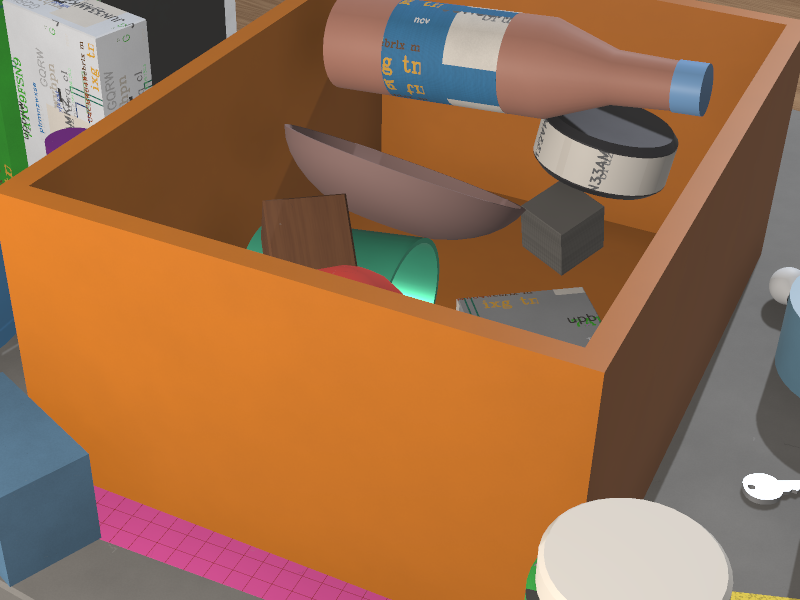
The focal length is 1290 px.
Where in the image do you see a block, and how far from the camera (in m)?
[562, 227], 0.762 m

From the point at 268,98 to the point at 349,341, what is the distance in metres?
0.290

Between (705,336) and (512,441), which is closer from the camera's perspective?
(512,441)

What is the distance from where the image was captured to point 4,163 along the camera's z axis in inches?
35.82

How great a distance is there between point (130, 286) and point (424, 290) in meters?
0.236

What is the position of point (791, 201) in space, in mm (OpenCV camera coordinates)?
(290, -73, 957)

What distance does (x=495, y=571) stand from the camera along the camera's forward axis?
0.583 meters

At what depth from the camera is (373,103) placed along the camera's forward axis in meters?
0.942

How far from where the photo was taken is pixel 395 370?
548 millimetres

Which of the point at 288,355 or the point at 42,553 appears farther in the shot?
the point at 42,553

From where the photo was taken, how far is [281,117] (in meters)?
0.819

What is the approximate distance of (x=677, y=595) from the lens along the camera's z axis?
17.87 inches

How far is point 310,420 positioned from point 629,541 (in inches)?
6.73

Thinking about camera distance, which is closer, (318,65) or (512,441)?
(512,441)

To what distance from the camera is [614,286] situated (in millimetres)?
852

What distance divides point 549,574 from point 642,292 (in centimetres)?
14.1

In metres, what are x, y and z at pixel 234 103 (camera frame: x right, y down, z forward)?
(-0.097, -0.116, 0.761)

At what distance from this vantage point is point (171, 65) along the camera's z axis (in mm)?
1345

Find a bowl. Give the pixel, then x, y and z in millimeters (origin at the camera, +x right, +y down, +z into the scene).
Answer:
(398,189), at (-1, -59, 695)
